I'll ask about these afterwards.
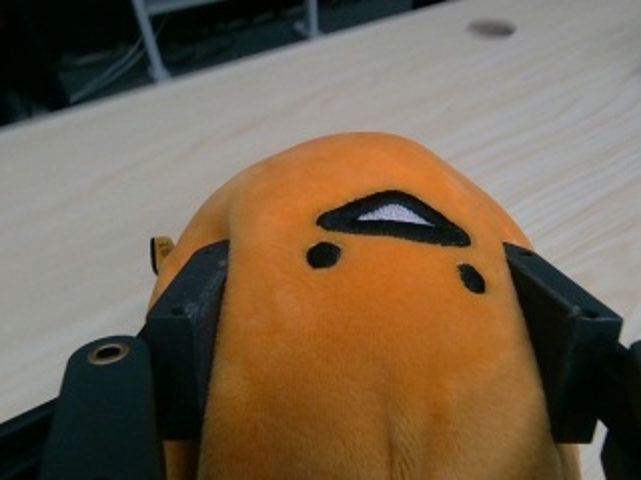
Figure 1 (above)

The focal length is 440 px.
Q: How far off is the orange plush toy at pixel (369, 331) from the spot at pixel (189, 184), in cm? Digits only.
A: 24.6
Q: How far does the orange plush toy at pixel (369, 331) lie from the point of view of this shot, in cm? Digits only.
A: 7.4
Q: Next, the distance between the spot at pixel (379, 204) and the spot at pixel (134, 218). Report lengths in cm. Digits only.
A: 22.1
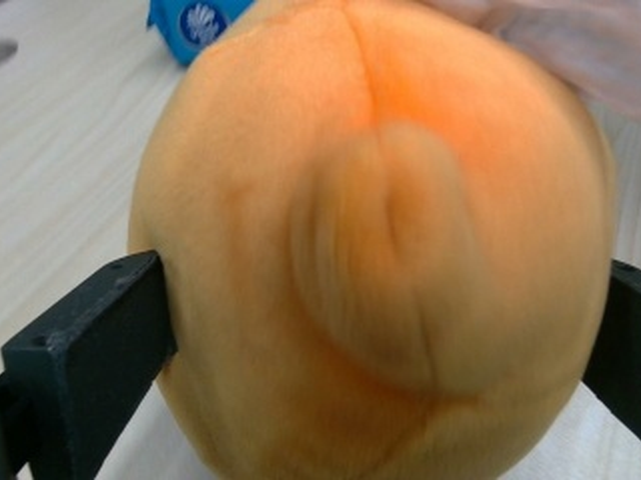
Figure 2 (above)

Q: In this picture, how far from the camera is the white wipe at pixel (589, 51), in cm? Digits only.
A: 7.3
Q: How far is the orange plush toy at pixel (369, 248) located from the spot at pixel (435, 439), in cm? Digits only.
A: 3.5
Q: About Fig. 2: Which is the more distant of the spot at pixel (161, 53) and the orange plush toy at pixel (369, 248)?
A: spot at pixel (161, 53)
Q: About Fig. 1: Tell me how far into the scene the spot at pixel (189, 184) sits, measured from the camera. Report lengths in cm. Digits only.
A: 29.4
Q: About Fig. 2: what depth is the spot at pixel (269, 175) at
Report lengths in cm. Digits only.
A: 7.0
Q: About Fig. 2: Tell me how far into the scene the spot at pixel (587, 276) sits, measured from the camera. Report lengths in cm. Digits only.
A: 7.0
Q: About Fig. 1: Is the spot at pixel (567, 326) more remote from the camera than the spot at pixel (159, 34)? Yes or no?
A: No
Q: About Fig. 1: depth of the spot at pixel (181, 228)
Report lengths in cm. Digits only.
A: 26.5
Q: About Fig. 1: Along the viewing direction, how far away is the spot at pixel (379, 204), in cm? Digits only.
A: 9.3
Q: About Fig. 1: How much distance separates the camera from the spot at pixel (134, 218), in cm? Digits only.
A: 27.3
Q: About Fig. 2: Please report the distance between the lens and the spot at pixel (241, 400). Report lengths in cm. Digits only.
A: 7.8
